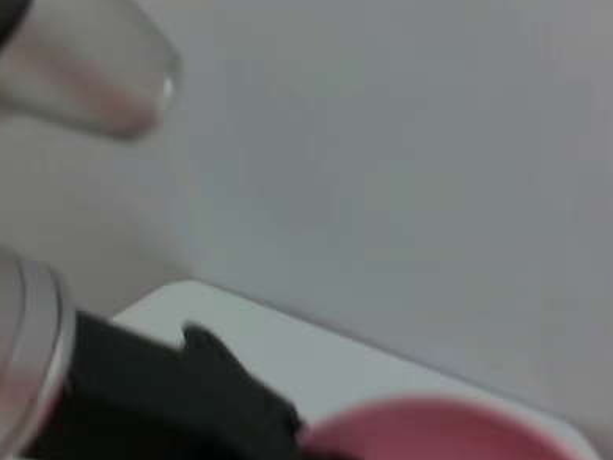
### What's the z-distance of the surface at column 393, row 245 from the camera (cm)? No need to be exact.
Around 57 cm

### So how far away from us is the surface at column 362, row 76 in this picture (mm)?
Around 516 mm

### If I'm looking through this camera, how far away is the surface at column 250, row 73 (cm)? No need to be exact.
Around 58 cm

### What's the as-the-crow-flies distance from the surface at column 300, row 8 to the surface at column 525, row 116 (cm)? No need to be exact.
Around 14 cm

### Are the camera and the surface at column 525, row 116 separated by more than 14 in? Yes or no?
Yes

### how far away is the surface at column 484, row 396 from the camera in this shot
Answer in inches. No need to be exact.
Around 23 in

